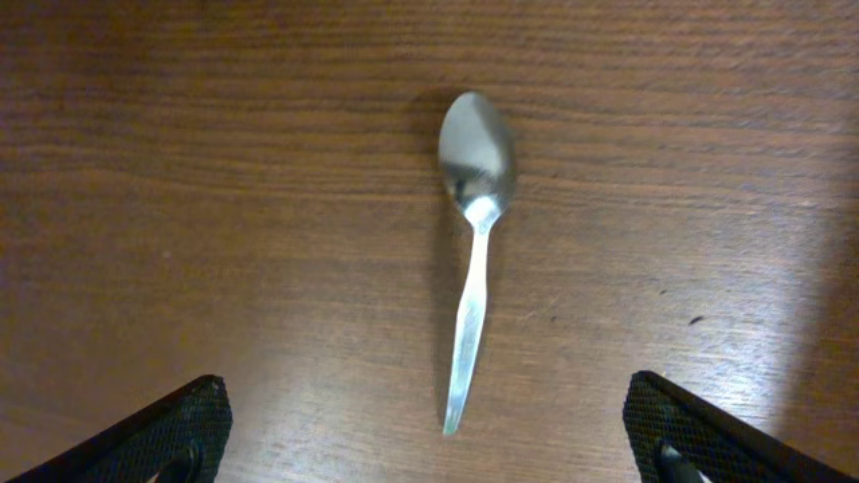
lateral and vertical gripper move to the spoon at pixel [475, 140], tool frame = right 1.5 centimetres and up 4.0 centimetres
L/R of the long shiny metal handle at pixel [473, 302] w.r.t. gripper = right
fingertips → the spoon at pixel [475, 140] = 8.0 centimetres
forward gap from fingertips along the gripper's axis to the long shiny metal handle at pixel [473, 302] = 6.0 centimetres
